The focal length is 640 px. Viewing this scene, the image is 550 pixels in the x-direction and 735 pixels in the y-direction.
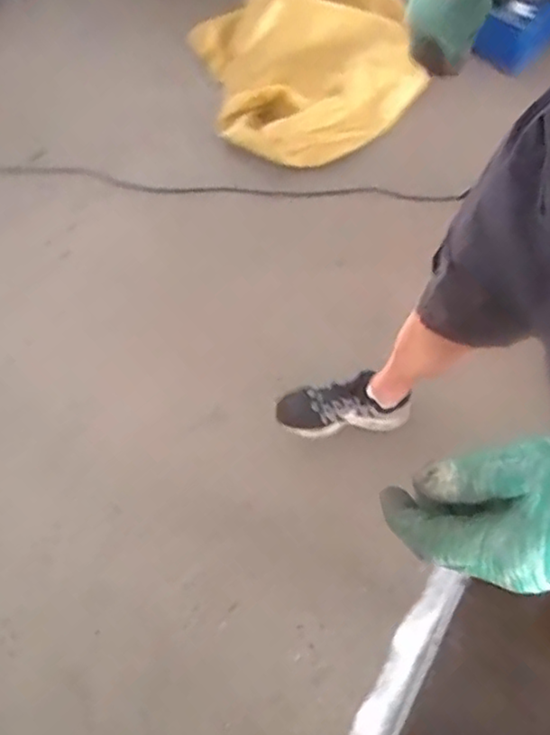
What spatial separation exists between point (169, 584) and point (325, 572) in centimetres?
35.5

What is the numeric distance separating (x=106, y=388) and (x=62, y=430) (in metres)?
0.140

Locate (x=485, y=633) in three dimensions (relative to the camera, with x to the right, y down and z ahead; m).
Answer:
(0.243, 0.308, 0.704)

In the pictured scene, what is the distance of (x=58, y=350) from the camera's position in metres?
1.626

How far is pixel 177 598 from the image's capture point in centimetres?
132.0

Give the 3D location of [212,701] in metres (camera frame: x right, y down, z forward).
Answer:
(-0.118, 0.625, 1.172)

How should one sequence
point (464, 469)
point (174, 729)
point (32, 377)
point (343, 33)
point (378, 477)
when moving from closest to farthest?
1. point (464, 469)
2. point (174, 729)
3. point (378, 477)
4. point (32, 377)
5. point (343, 33)

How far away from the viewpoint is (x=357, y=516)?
4.295ft

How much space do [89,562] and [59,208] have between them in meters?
0.934

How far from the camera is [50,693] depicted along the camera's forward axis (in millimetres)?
1263

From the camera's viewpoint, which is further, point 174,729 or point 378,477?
point 378,477

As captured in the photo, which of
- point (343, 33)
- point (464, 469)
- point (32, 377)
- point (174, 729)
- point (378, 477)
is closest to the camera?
point (464, 469)

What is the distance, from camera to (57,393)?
5.199 feet

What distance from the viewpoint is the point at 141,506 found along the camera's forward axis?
1474 millimetres

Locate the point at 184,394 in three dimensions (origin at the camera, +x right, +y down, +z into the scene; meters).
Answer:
(-0.218, 0.068, 1.592)

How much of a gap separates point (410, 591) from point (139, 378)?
817 mm

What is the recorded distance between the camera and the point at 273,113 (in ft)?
5.776

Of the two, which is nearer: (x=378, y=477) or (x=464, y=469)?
(x=464, y=469)

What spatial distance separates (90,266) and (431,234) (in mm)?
867

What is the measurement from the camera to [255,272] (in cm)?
168.2

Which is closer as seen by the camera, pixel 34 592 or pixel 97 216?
pixel 34 592

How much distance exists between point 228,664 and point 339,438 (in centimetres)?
50.5

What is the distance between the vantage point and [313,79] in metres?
1.773
